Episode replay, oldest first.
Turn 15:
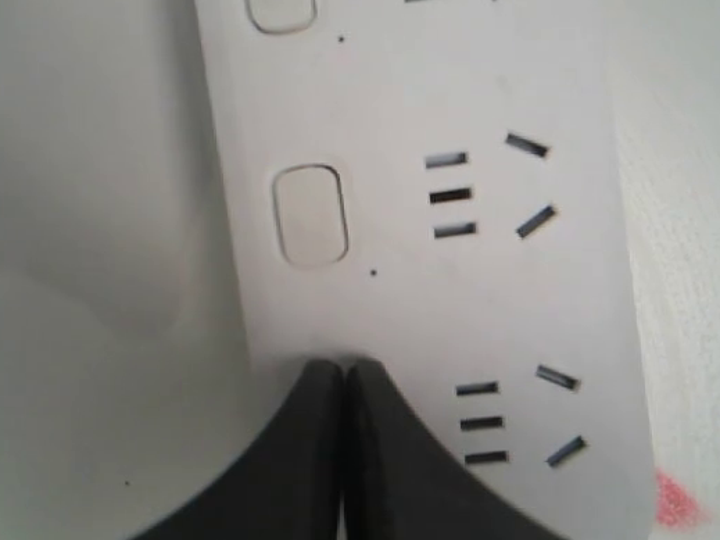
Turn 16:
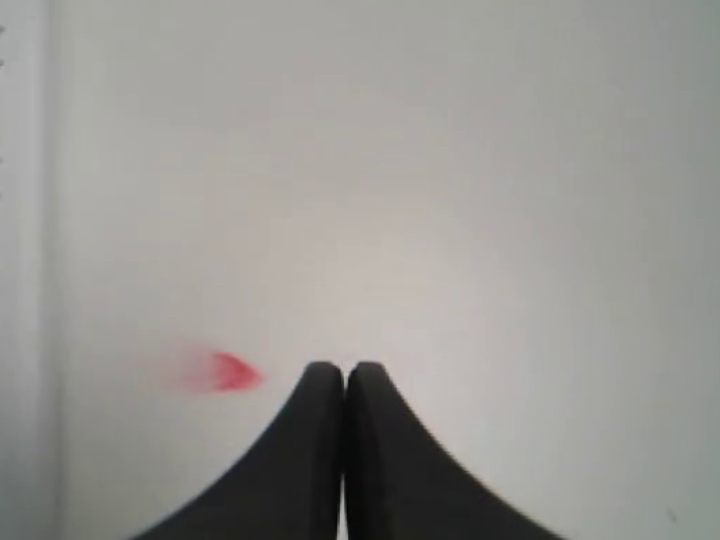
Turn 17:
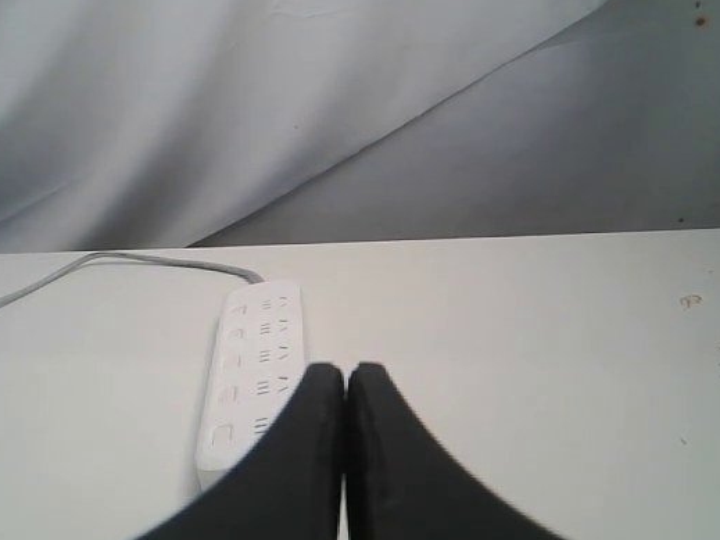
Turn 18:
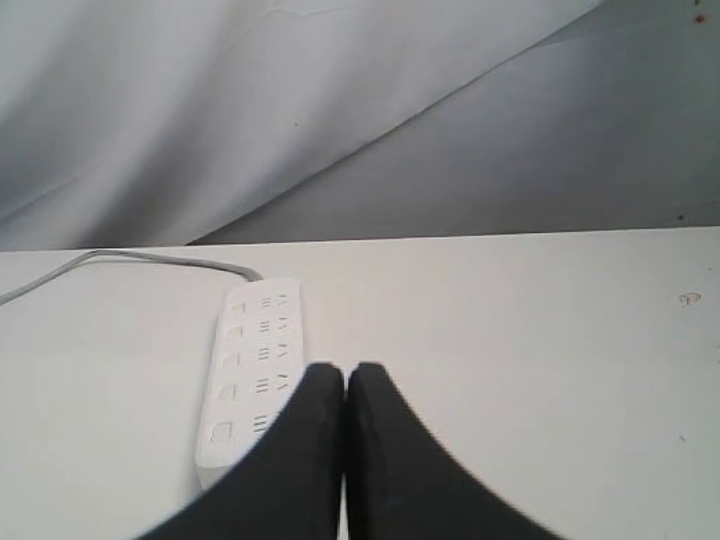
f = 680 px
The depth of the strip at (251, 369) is 504 millimetres.
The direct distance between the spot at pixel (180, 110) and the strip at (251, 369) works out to 646 millimetres.
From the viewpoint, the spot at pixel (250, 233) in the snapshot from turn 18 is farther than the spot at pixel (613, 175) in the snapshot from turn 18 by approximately 192 millimetres.
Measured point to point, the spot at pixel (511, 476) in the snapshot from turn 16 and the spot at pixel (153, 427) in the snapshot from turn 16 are 131 millimetres apart.
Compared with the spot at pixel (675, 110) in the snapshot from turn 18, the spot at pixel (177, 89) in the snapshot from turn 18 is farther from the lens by 141 millimetres.
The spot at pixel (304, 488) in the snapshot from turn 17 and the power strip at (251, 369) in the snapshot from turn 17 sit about 440 millimetres from each other.
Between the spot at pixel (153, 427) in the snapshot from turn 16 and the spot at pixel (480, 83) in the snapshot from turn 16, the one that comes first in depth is the spot at pixel (153, 427) in the snapshot from turn 16.
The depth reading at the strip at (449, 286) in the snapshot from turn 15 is 122 millimetres.
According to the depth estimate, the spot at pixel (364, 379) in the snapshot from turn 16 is 108 millimetres from the camera.
